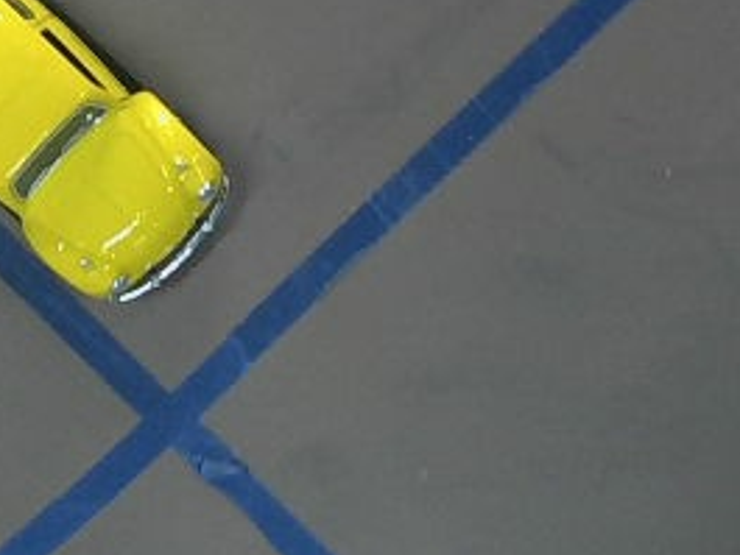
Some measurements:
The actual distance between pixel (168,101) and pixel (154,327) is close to 0.059 metres.
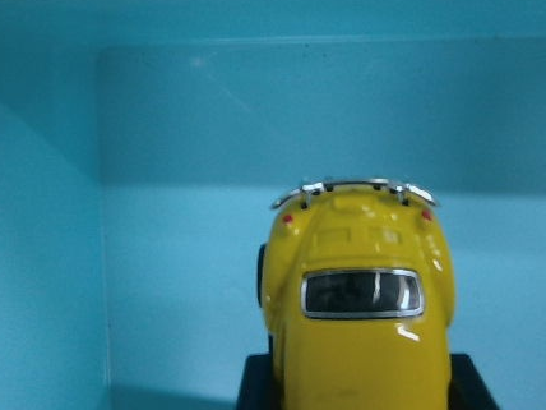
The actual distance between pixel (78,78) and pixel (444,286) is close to 0.177 metres.
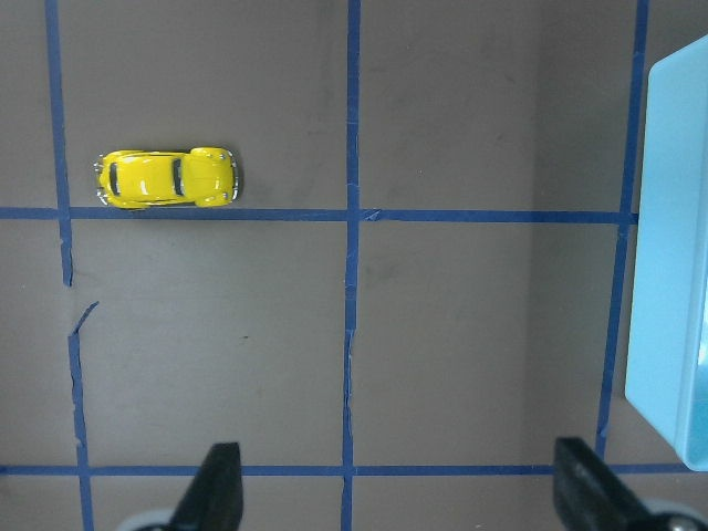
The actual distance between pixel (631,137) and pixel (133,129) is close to 0.419 metres.
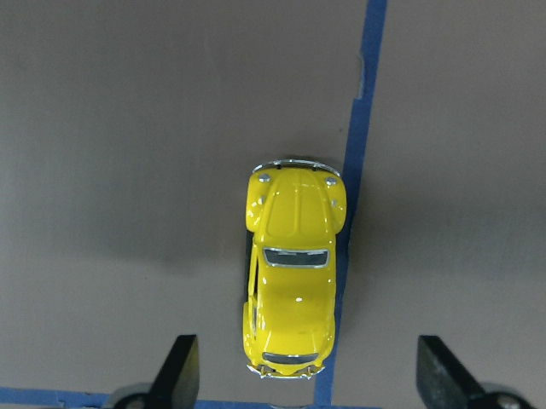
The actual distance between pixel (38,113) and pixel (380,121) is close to 0.169 metres.
